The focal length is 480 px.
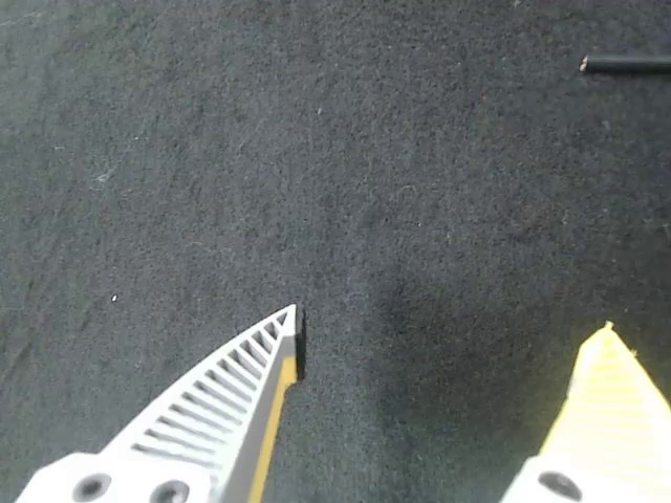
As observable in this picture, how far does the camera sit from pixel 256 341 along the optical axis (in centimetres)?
11.5

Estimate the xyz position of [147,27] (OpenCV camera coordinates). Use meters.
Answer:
(-0.074, -0.091, 0.201)

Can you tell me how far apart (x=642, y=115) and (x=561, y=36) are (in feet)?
0.114

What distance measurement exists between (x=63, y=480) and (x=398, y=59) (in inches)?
5.90

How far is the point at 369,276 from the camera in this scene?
0.153m

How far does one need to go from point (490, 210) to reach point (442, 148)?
0.083 ft

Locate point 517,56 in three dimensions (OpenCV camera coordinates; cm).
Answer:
(6.1, -6.0, 15.1)

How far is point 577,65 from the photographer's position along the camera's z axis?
0.477 feet

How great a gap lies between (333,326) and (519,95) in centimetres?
9.3

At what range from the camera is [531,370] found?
0.133 meters

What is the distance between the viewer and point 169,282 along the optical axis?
6.91 inches

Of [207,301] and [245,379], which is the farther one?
[207,301]

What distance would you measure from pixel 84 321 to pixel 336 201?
0.108 meters

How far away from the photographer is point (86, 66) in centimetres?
20.7

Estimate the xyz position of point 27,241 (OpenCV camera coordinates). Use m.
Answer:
(-0.124, -0.002, 0.200)

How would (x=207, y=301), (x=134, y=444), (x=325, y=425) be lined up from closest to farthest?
(x=134, y=444) → (x=325, y=425) → (x=207, y=301)

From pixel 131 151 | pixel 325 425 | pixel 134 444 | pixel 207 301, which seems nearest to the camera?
pixel 134 444

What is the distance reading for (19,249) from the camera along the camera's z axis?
0.659 ft

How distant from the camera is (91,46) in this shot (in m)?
0.209

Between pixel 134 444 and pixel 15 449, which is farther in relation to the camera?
pixel 15 449

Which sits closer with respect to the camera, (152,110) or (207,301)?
(207,301)

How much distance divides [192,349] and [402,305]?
7.5cm

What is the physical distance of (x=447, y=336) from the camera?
14.2cm
